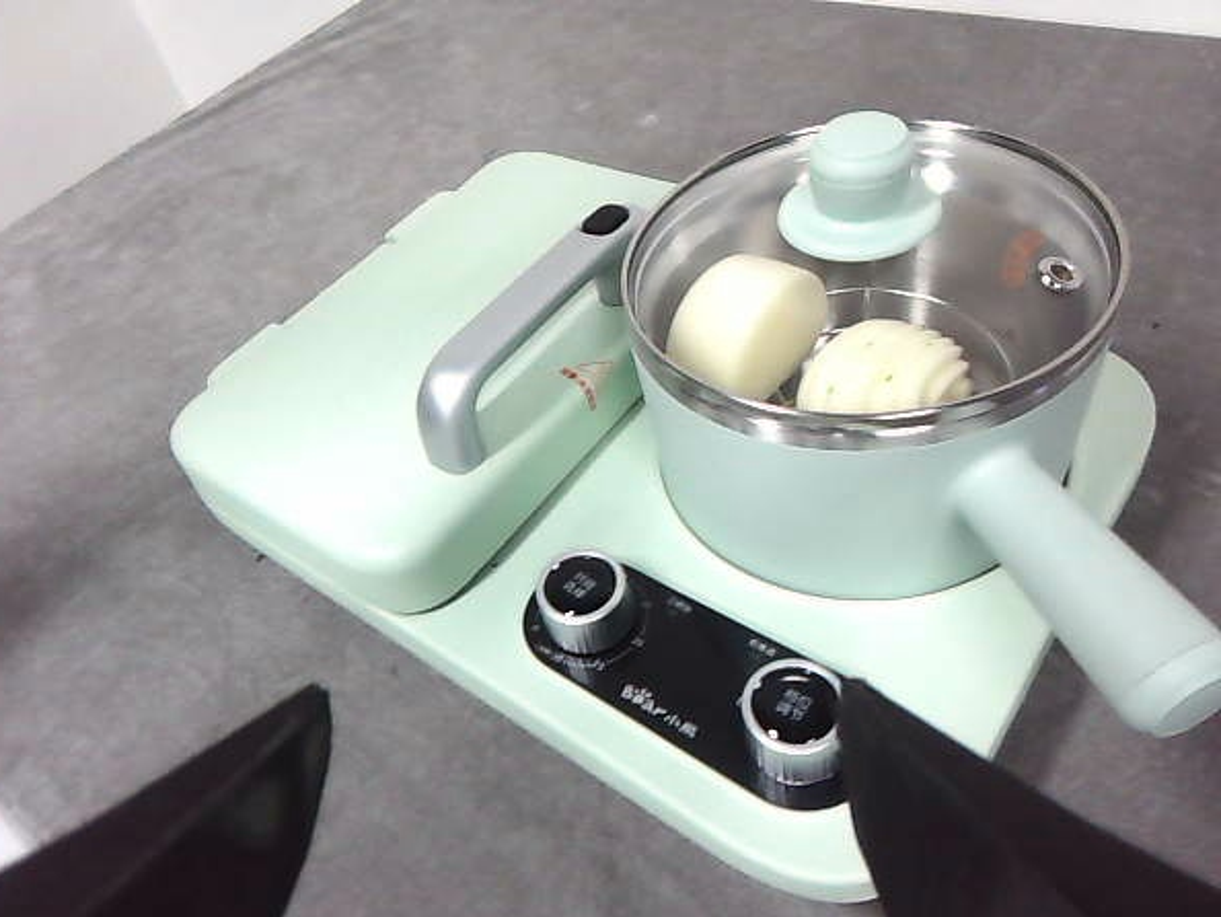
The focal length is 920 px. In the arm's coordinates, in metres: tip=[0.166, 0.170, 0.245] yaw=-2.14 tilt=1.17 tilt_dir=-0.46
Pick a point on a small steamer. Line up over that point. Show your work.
Small steamer: at (872, 484)
Where the gripper would land: below the image
Gap right in the image: about 0.063 m
Gap up in the image: about 0.133 m
Image right, in the arm's axes = (cos(yaw), sin(yaw)) = (cos(-2.14), sin(-2.14)) = (-0.539, -0.842)
Image up, in the arm's axes = (-sin(yaw), cos(yaw)) = (0.842, -0.539)
Move = gap right * image right + gap up * image up = 0.063 * (-0.539, -0.842) + 0.133 * (0.842, -0.539) = (0.078, -0.125) m
Goal = tip + move = (0.166, 0.170) + (0.078, -0.125) = (0.244, 0.045) m
Length of the move = sqrt(0.078^2 + (-0.125)^2) = 0.147 m
Already lined up (within 0.02 m)? 0.147 >= 0.02, so no
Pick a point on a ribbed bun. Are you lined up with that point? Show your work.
Ribbed bun: at (886, 371)
Where the gripper would land: below the image
Gap right in the image: about 0.078 m
Gap up in the image: about 0.182 m
Image right, in the arm's axes = (cos(yaw), sin(yaw)) = (cos(-2.14), sin(-2.14)) = (-0.539, -0.842)
Image up, in the arm's axes = (-sin(yaw), cos(yaw)) = (0.842, -0.539)
Move = gap right * image right + gap up * image up = 0.078 * (-0.539, -0.842) + 0.182 * (0.842, -0.539) = (0.111, -0.164) m
Goal = tip + move = (0.166, 0.170) + (0.111, -0.164) = (0.277, 0.006) m
Length of the move = sqrt(0.111^2 + (-0.164)^2) = 0.198 m
Lined up (within 0.02 m)? 0.198 >= 0.02, so no
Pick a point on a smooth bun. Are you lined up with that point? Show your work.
Smooth bun: at (747, 321)
Where the gripper would land: below the image
Gap right in the image: about 0.037 m
Gap up in the image: about 0.211 m
Image right, in the arm's axes = (cos(yaw), sin(yaw)) = (cos(-2.14), sin(-2.14)) = (-0.539, -0.842)
Image up, in the arm's axes = (-sin(yaw), cos(yaw)) = (0.842, -0.539)
Move = gap right * image right + gap up * image up = 0.037 * (-0.539, -0.842) + 0.211 * (0.842, -0.539) = (0.158, -0.145) m
Goal = tip + move = (0.166, 0.170) + (0.158, -0.145) = (0.324, 0.025) m
Length of the move = sqrt(0.158^2 + (-0.145)^2) = 0.214 m
Lined up (within 0.02 m)? 0.214 >= 0.02, so no
